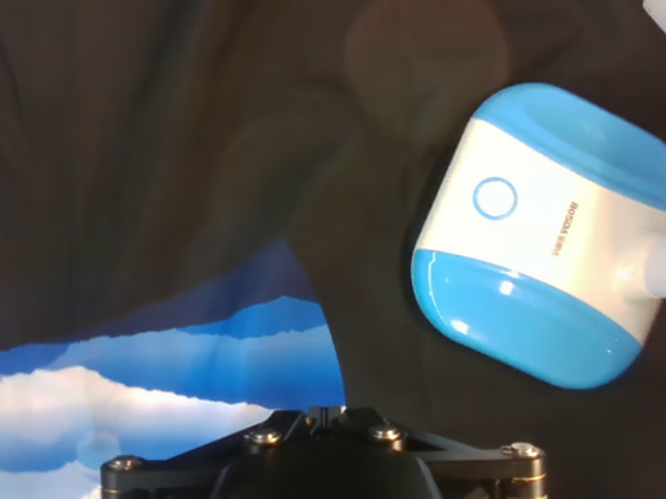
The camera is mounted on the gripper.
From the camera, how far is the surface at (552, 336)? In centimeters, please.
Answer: The z-distance from the camera to the surface at (552, 336) is 37.9 cm.
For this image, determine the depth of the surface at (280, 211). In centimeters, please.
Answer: The camera is separated from the surface at (280, 211) by 38.3 cm.
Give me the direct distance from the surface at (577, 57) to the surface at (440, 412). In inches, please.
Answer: A string stretched from the surface at (577, 57) to the surface at (440, 412) would measure 9.7 in.
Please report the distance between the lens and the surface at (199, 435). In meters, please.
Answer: The z-distance from the camera to the surface at (199, 435) is 0.373 m.
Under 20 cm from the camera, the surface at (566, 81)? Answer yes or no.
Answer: No
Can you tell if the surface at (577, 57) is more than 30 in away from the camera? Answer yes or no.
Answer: No
